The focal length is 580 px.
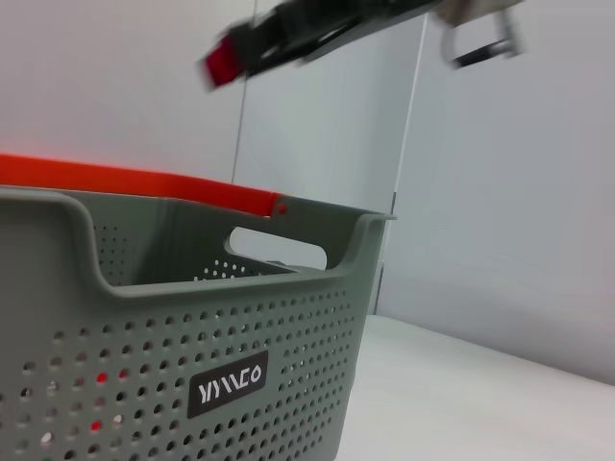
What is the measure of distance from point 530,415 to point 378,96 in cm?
47.5

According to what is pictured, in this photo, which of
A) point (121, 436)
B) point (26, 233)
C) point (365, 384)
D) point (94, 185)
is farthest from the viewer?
point (365, 384)

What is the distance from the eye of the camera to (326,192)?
80.3 cm

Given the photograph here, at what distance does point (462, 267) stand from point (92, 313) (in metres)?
0.760

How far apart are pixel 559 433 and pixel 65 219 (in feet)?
1.795

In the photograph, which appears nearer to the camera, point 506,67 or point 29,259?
point 29,259

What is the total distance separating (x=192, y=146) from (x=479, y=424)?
1.295 feet

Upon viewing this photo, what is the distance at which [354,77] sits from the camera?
797mm

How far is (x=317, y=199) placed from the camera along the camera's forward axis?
0.790 metres

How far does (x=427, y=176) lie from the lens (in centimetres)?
93.8

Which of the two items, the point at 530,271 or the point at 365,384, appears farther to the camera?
the point at 530,271

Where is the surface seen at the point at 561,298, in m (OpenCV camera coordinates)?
(0.369, 0.091, 0.838)

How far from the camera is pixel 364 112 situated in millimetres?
837

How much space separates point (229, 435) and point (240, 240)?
1.314 ft

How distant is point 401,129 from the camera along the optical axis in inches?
36.83

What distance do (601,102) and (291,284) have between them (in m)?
0.666

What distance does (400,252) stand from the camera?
0.966 metres

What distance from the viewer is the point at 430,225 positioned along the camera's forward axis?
93.8 cm

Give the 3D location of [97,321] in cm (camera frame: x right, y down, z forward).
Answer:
(-8.0, 3.4, 23.1)

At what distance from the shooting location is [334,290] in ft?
1.227

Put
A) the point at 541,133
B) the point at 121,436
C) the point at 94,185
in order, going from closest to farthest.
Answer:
1. the point at 121,436
2. the point at 94,185
3. the point at 541,133

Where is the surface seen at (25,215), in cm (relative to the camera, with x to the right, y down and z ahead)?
(-9.3, -0.6, 19.9)
